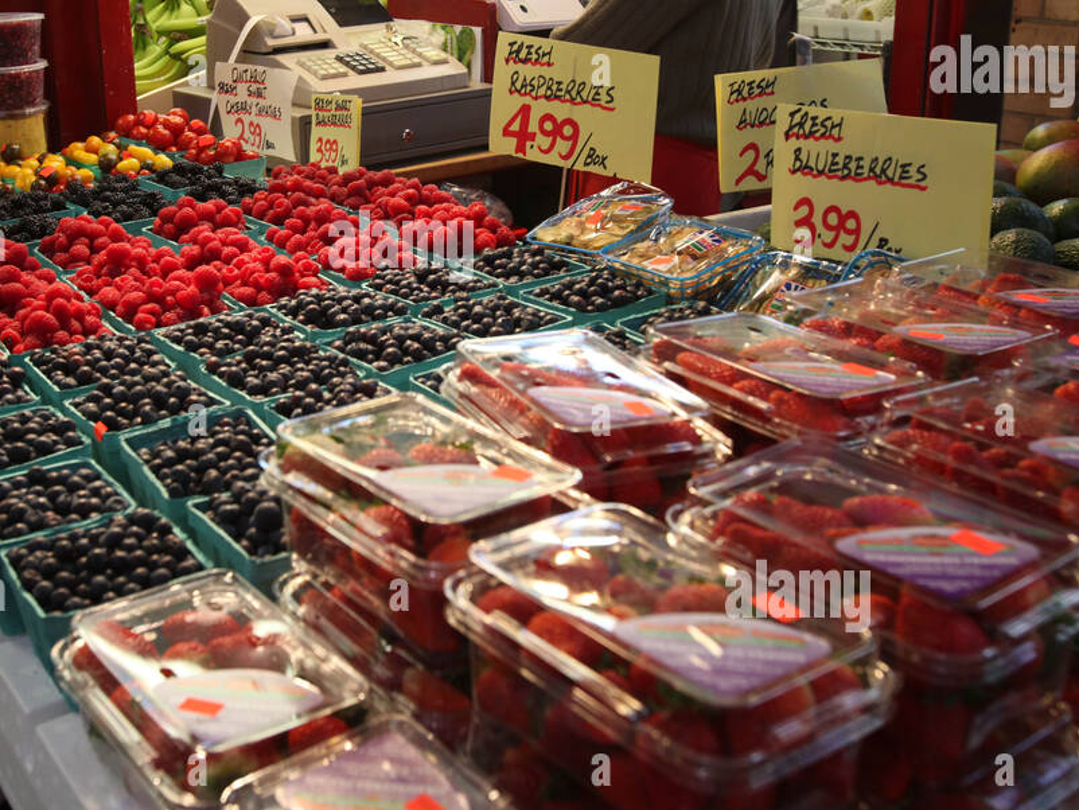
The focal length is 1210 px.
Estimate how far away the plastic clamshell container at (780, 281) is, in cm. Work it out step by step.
Opposite edges: (725, 310), (838, 261)
True size ≈ 19.3 cm
Apparent size = sqrt((838 - 725)^2 + (310 - 261)^2) = 123 px
Depth = focal length * true size / apparent size = 1210 * 19.3 / 123 = 189.9 cm
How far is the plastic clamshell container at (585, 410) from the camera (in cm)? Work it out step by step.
Opposite edges: (459, 346), (685, 492)
True size ≈ 29.0 cm
Apparent size = sqrt((685 - 459)^2 + (492 - 346)^2) = 269 px
Depth = focal length * true size / apparent size = 1210 * 29.0 / 269 = 130.4 cm
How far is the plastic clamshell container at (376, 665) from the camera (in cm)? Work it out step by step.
Opposite edges: (277, 590), (470, 719)
True size ≈ 21.2 cm
Apparent size = sqrt((470 - 277)^2 + (719 - 590)^2) = 232 px
Depth = focal length * true size / apparent size = 1210 * 21.2 / 232 = 110.6 cm
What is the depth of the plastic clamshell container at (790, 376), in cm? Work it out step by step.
Opposite edges: (649, 338), (883, 411)
True size ≈ 27.6 cm
Apparent size = sqrt((883 - 649)^2 + (411 - 338)^2) = 245 px
Depth = focal length * true size / apparent size = 1210 * 27.6 / 245 = 136.3 cm
